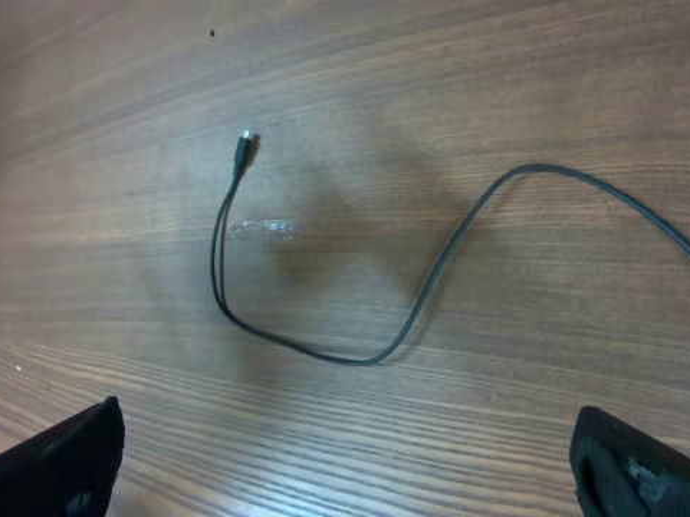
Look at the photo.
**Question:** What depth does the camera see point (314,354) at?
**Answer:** 0.362 m

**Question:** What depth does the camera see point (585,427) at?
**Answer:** 0.090 m

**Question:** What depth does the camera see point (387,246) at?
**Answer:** 0.344 m

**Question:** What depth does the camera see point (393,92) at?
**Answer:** 0.357 m

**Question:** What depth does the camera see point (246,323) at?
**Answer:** 0.398 m

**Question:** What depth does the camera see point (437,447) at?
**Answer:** 0.309 m

